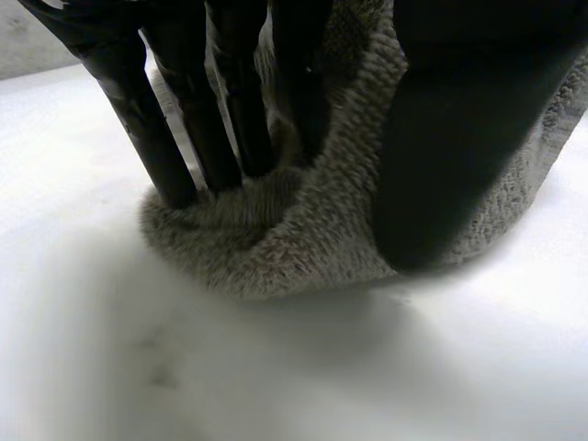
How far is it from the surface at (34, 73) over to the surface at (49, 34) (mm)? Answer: Roughly 72 millimetres in a straight line.
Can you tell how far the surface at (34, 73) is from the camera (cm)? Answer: It's roughly 61.3 centimetres from the lens.
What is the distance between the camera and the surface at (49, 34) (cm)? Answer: Depth: 61.7 centimetres.
